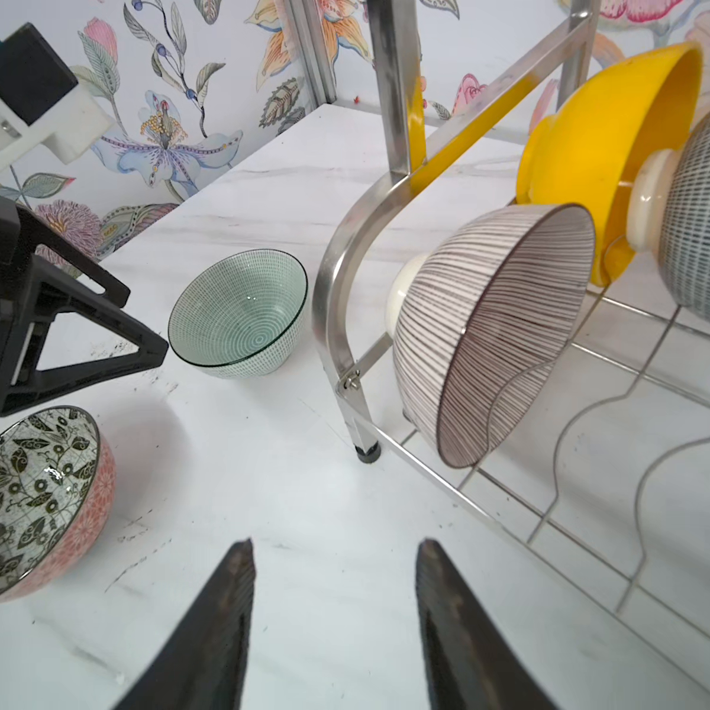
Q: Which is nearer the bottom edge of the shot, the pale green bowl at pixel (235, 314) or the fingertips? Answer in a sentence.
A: The fingertips are closer to the bottom edge than the pale green bowl at pixel (235, 314).
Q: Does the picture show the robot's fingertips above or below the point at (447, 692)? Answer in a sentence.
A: In the picture, the robot's fingertips are above the point at (447, 692).
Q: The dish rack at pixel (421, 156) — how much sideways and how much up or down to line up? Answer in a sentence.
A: Move 4.2 cm right and 7.5 cm up.
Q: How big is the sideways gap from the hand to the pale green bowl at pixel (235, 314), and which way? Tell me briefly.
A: 8.0 cm left.
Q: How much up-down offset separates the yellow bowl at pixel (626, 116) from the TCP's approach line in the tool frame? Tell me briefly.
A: Just 9.0 cm up.
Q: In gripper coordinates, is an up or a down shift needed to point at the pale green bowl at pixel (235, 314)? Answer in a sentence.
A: It's down.
